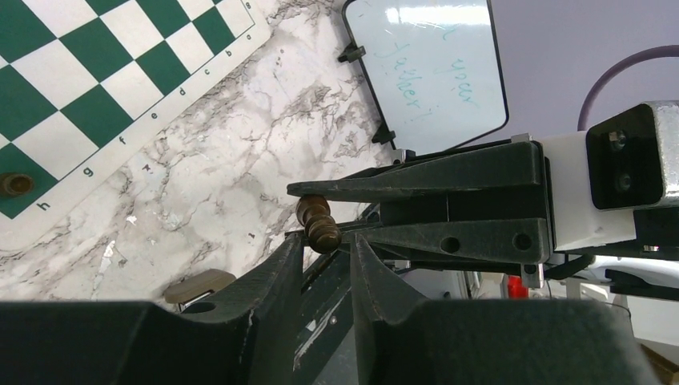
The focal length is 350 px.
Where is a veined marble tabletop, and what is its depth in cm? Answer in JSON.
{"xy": [241, 144], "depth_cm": 38.8}
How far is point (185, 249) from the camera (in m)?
0.34
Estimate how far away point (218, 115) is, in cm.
36.4
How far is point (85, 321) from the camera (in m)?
0.03
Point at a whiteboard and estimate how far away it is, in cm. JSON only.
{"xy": [424, 72], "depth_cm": 55.5}
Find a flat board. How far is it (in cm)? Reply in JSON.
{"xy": [96, 88], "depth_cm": 27.3}
